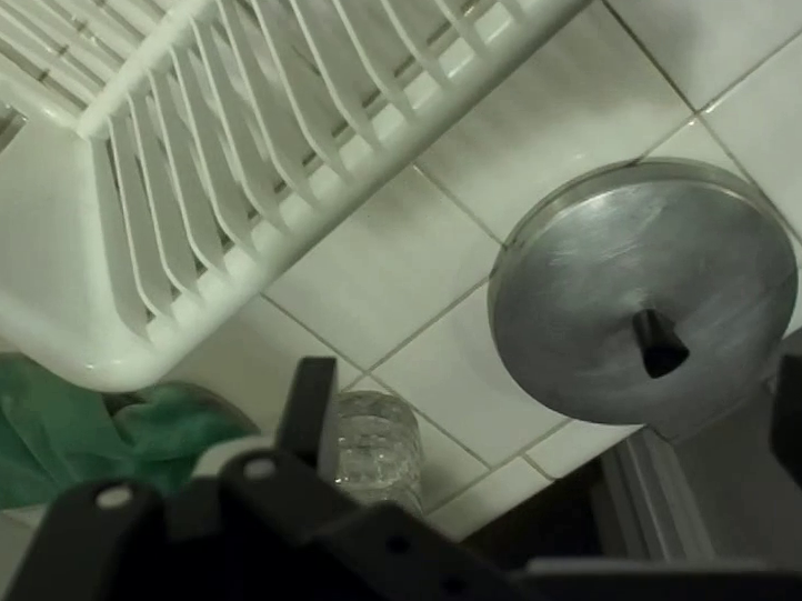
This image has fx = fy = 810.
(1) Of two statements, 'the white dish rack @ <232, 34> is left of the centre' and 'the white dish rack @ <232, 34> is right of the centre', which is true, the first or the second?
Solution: the first
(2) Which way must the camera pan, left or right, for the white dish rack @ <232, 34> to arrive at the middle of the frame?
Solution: left
